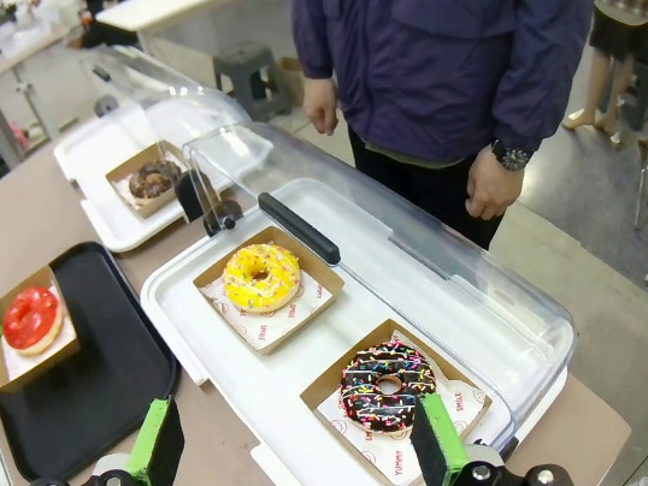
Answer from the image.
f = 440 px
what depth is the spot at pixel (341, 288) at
0.502 metres
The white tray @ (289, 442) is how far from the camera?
0.405 metres
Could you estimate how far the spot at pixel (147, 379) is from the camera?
0.476 metres
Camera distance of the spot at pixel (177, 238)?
0.624 metres
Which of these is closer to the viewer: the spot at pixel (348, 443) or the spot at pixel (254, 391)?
the spot at pixel (348, 443)
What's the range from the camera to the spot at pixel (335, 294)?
0.505 metres
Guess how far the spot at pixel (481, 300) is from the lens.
0.475 metres
